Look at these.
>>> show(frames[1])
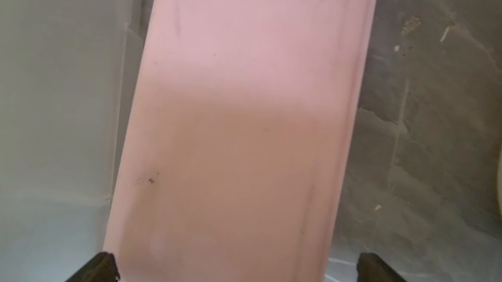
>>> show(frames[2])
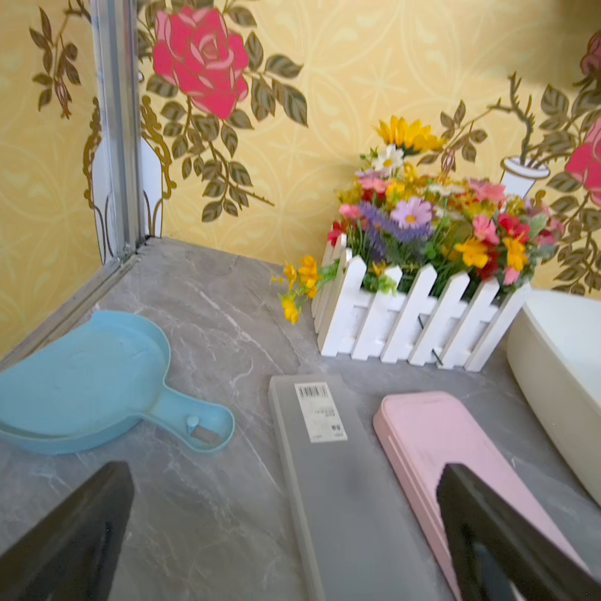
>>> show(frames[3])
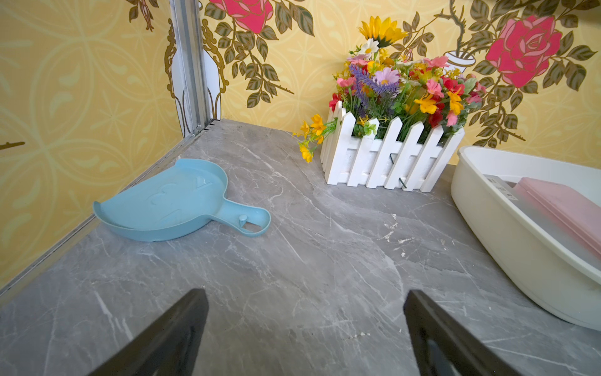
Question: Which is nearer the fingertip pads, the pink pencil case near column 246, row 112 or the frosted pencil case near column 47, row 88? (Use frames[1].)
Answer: the pink pencil case

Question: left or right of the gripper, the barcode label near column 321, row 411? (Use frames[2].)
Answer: right

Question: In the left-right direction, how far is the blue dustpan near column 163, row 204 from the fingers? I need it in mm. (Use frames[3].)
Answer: 180 millimetres to the left

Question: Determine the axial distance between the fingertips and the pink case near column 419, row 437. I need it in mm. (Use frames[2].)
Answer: 139 millimetres

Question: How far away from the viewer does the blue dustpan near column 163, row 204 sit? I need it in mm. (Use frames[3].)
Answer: 271 millimetres

